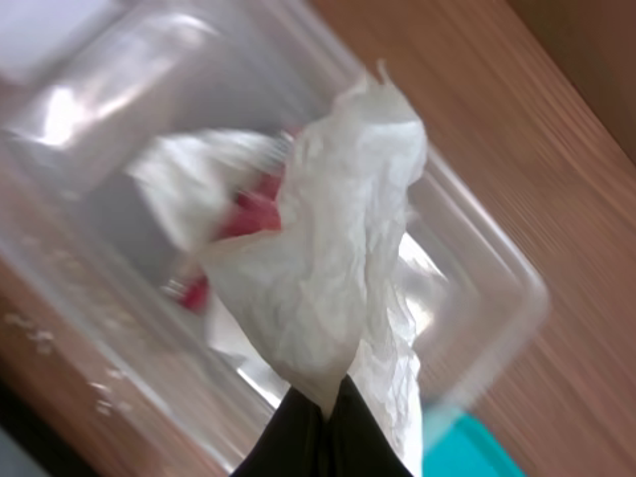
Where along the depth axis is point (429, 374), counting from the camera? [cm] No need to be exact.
33 cm from the camera.
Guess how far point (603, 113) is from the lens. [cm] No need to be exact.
Roughly 34 cm from the viewpoint.
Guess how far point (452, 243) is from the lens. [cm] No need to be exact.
33 cm or so.
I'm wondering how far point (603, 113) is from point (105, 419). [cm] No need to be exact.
My estimate is 45 cm.
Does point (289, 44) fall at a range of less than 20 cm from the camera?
no
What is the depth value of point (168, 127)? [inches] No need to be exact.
Looks like 12 in.
